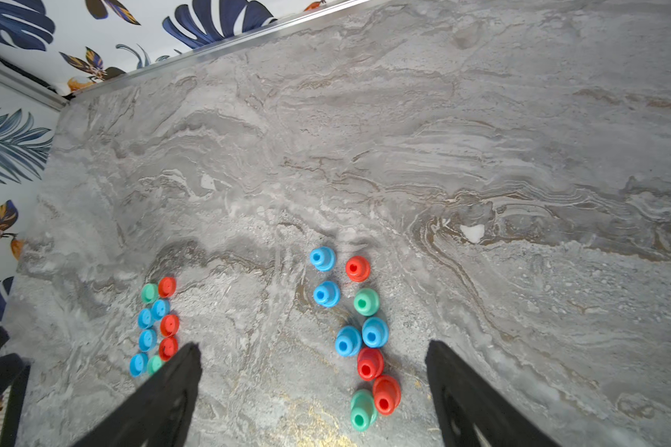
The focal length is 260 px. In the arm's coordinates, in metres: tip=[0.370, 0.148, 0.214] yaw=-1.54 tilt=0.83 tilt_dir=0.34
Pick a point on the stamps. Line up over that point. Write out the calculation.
Stamps: at (348, 339)
Where the gripper would land: (375, 323)
Gap right in the picture ~ -0.025 m
Gap up in the picture ~ -0.014 m
Picture right, in the arm's axes = (cos(yaw), sin(yaw)) = (cos(-1.54), sin(-1.54)) = (0.031, -1.000)
Picture up, in the arm's axes = (-sin(yaw), cos(yaw)) = (1.000, 0.031)
Move = gap right * picture right + gap up * picture up = -0.025 * (0.031, -1.000) + (-0.014) * (1.000, 0.031) = (-0.015, 0.025) m
Goal = tip + move = (0.370, 0.148) + (-0.015, 0.025) = (0.355, 0.173) m
Distance to move = sqrt((-0.015)**2 + 0.025**2) = 0.029 m
Already lined up (within 0.02 m)? 0.029 >= 0.02, so no
